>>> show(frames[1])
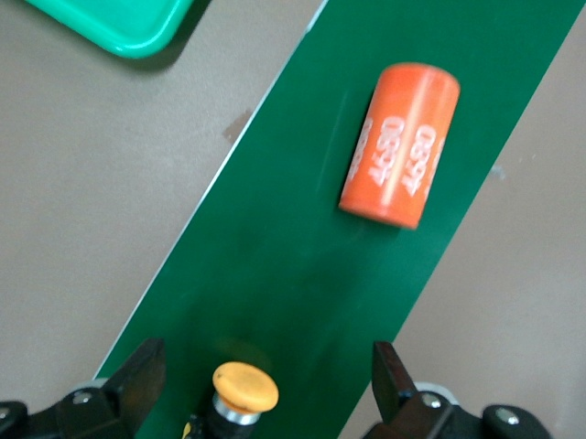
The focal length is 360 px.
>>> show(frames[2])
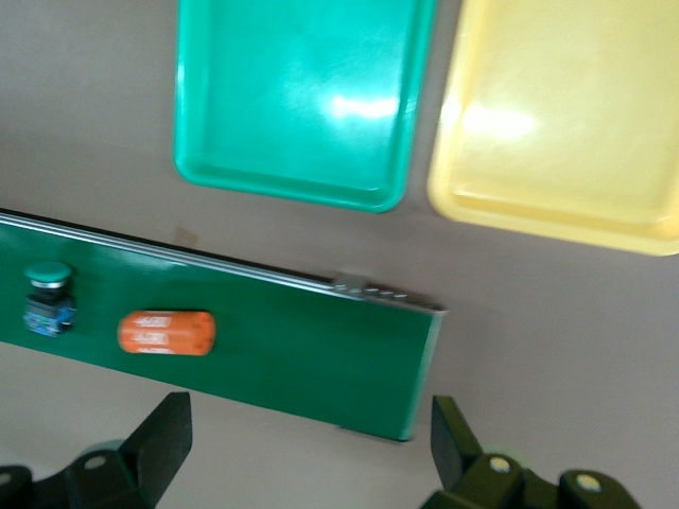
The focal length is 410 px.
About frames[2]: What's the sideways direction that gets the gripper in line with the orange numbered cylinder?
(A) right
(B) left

B

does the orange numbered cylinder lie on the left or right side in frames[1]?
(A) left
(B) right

B

